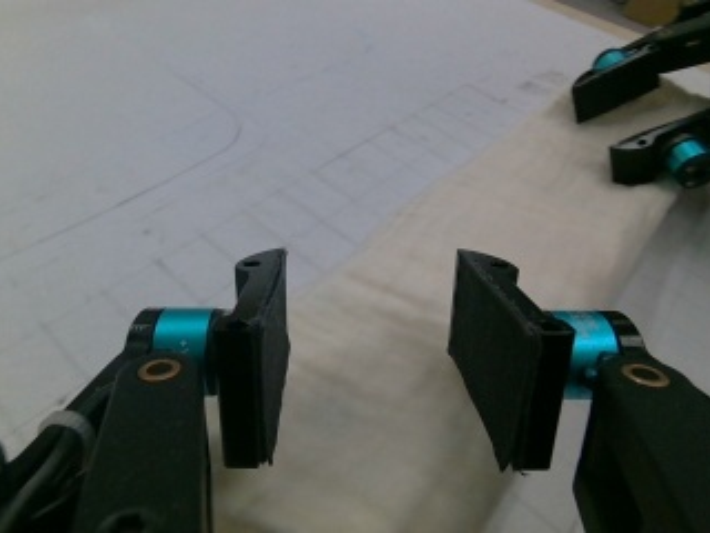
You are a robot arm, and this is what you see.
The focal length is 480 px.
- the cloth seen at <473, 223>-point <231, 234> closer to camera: point <231, 234>
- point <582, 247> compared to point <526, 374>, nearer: point <526, 374>
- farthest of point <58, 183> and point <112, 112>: point <112, 112>
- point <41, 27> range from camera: 25.1 cm
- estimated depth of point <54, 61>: 23.1 cm
